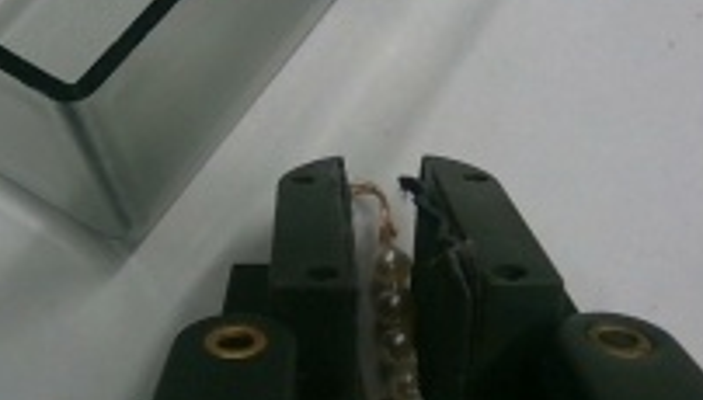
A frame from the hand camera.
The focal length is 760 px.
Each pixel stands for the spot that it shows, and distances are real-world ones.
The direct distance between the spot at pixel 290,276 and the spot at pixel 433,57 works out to 7 cm.
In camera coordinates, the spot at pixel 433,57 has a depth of 13 cm.
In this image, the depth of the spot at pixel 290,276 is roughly 7 cm.
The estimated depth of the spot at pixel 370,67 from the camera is 13 cm.
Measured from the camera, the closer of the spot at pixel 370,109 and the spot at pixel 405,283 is the spot at pixel 405,283.
